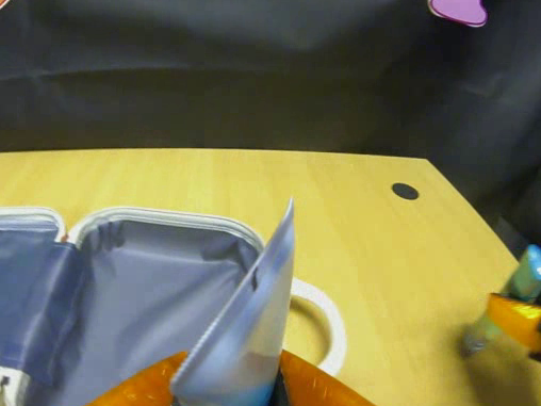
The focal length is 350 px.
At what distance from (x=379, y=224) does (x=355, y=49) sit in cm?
32.7

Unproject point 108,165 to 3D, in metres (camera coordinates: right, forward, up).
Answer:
(-0.277, 0.528, 0.074)

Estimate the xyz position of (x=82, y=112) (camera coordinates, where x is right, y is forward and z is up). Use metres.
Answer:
(-0.327, 0.510, 0.185)

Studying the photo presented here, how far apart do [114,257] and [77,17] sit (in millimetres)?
441

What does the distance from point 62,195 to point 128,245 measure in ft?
0.63

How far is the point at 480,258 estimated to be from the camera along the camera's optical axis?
450 mm

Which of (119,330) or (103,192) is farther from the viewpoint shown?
(103,192)

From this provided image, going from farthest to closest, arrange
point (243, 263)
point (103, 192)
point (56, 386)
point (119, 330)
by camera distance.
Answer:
point (103, 192) > point (243, 263) > point (119, 330) > point (56, 386)

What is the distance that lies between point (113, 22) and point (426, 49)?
53.7 cm

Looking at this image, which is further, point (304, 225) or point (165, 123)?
point (165, 123)

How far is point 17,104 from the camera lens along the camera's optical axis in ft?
1.55

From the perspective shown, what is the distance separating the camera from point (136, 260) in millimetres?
348

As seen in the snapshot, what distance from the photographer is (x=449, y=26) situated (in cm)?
47.7

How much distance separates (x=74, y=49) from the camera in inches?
17.21

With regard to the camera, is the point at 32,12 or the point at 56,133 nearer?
the point at 32,12

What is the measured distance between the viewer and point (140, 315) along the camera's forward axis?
293mm

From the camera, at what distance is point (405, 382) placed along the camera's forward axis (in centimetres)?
28.2

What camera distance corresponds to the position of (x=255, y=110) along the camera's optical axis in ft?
1.85

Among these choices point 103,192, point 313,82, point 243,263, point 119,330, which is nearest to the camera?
point 119,330

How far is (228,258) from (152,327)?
0.12 meters

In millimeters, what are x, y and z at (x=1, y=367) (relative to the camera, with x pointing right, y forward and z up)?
(-190, 157, -135)

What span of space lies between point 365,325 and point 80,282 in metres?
0.30

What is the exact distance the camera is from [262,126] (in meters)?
0.59
